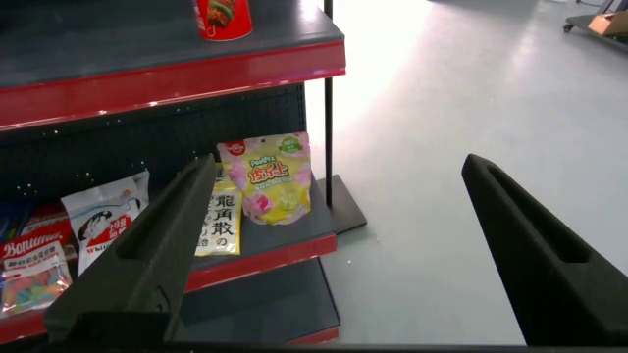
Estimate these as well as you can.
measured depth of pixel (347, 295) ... 1.18 m
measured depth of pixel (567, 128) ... 1.85 m
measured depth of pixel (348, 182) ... 1.57 m
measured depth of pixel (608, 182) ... 1.57 m
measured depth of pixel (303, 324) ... 1.01 m
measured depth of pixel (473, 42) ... 2.63 m
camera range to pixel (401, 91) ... 2.12 m
